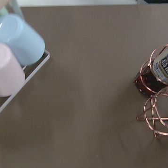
depth of the point at x=101, y=29 (mm)	577
the point at x=164, y=39 depth (from camera) (mm)	570
the point at x=165, y=99 distance from viewpoint (mm)	513
the point at x=8, y=23 camera distance (mm)	345
the point at x=120, y=31 camera depth (mm)	576
measured depth of the point at x=13, y=154 (mm)	468
